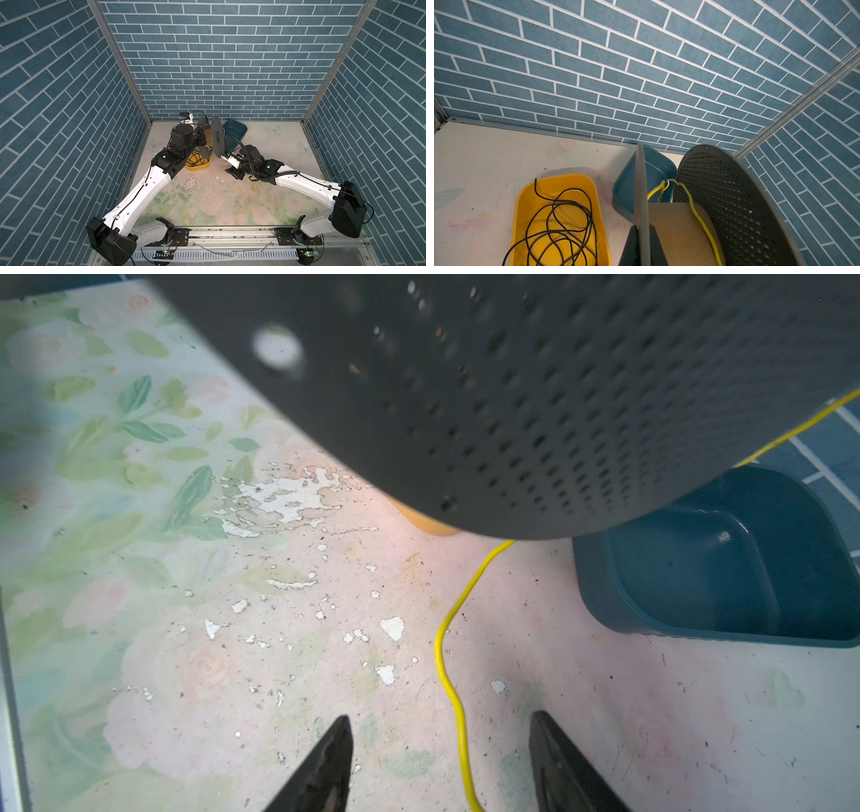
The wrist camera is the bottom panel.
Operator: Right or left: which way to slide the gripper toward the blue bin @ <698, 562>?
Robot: right
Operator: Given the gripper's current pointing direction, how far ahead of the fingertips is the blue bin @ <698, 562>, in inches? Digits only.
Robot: 8.8
